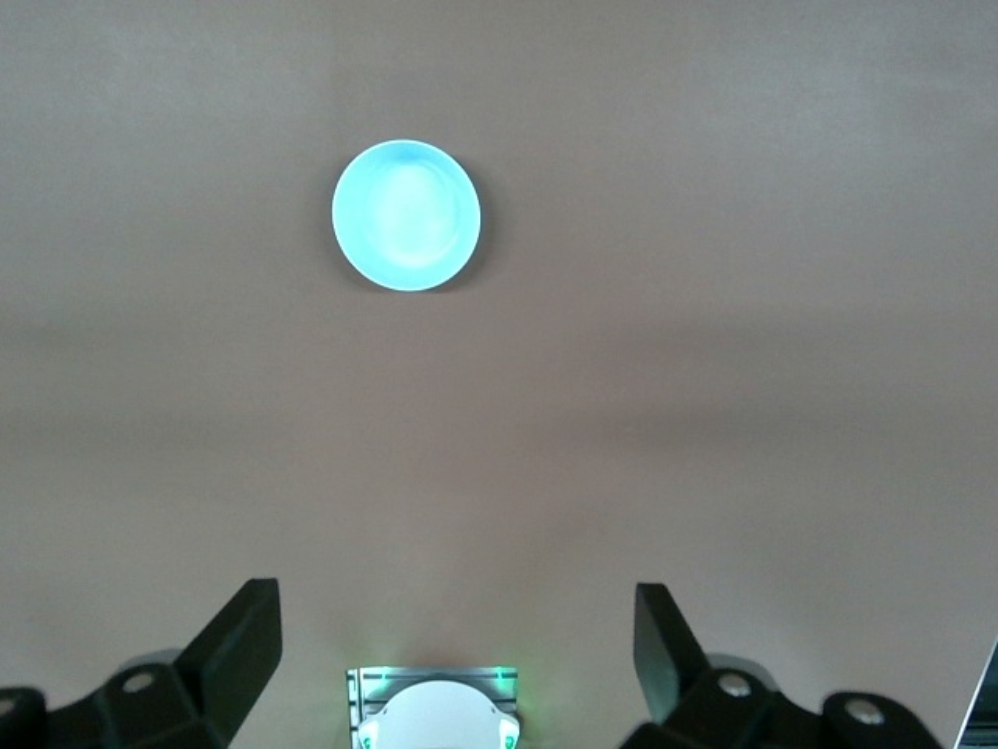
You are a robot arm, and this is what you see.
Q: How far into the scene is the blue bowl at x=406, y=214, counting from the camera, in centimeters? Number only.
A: 53.1
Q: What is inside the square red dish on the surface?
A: The dish is round and light blue, not square and red, and it looks empty.
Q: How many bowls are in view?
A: Just one.
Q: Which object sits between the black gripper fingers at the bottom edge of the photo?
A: A white, rounded device with green glowing lights sits between them.
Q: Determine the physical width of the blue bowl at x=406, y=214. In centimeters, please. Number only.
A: 12.2
